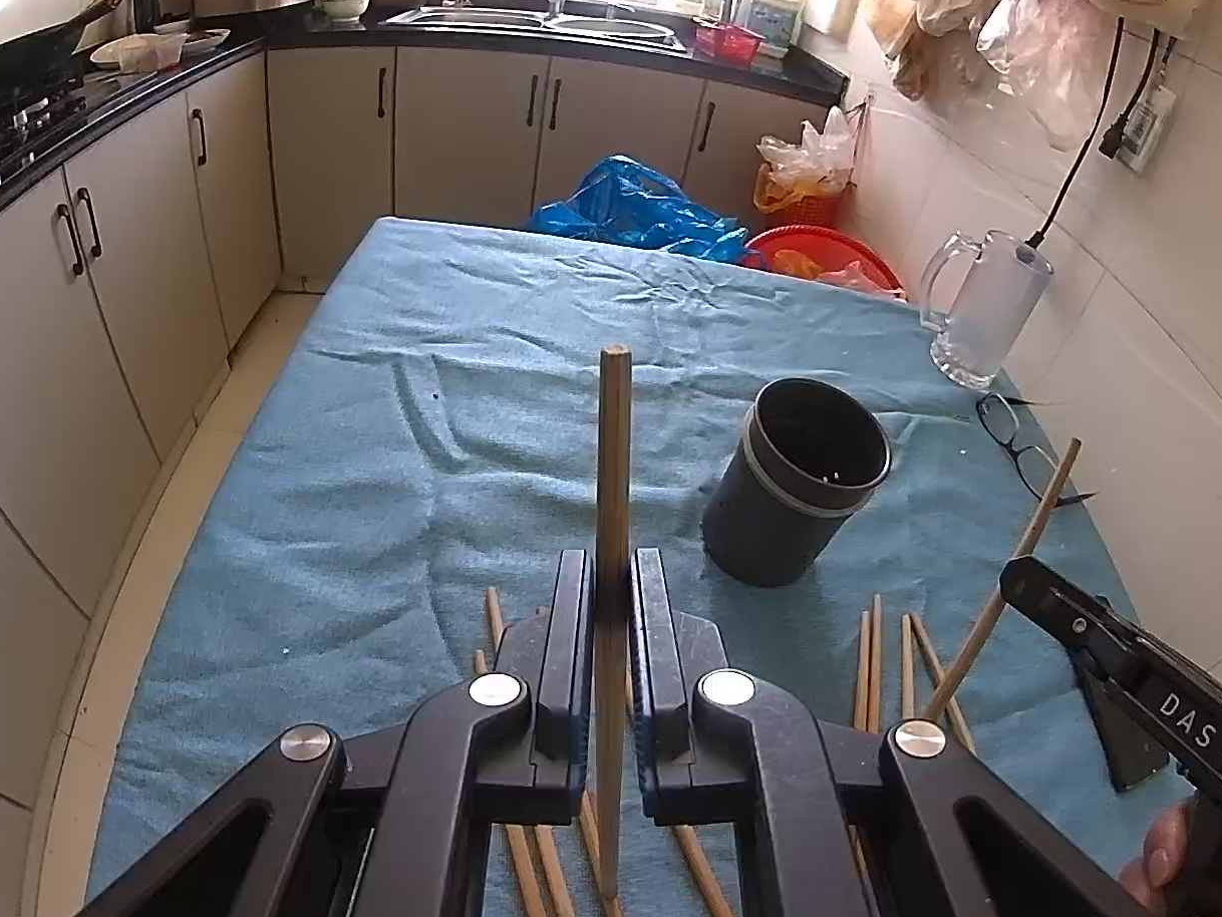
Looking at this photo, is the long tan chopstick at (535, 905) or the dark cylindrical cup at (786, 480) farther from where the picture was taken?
dark cylindrical cup
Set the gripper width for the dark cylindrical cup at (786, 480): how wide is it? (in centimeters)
7
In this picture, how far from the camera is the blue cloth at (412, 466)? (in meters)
0.37
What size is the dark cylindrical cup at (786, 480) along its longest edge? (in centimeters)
12
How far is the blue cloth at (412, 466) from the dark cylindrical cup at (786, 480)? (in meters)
0.22
